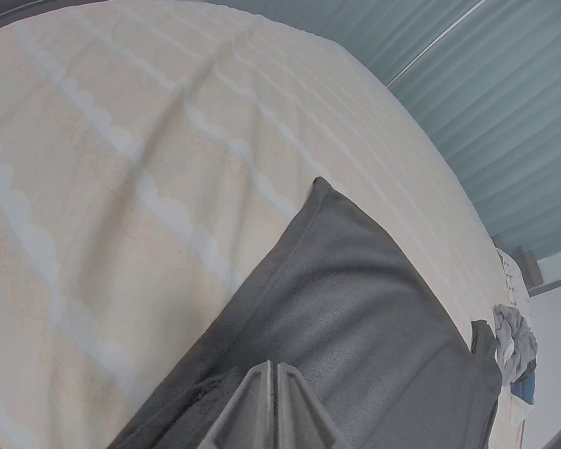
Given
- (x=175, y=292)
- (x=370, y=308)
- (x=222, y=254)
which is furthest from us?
(x=370, y=308)

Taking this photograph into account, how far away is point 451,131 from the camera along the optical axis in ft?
3.67

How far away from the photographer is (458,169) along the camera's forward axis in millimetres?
1200

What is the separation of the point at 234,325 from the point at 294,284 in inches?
1.89

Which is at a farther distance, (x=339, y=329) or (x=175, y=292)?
(x=339, y=329)

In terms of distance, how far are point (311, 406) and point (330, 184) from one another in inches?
8.10

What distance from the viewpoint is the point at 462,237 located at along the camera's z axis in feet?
1.61

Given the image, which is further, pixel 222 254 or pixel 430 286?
pixel 430 286

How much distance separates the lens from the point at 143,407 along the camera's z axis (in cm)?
6.6

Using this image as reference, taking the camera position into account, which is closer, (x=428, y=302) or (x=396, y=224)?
(x=428, y=302)

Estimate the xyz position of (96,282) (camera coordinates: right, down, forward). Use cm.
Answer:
(-9.0, 2.5, 8.2)

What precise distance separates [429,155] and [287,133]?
72.6cm

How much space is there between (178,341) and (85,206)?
3.57 inches

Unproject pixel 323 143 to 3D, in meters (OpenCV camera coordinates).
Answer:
(0.053, -0.100, 0.262)

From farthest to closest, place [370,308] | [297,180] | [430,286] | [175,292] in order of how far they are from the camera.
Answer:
[430,286], [297,180], [370,308], [175,292]

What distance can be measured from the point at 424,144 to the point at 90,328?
1.01 metres

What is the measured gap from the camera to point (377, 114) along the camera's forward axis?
512 mm

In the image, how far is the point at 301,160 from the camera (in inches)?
8.65

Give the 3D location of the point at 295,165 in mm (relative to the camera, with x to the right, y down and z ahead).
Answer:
(14, -58, 211)

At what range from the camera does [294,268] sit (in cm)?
14.4

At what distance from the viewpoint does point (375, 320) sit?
0.16 meters

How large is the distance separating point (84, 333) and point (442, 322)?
1.124 ft

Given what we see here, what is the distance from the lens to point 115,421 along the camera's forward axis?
57 mm
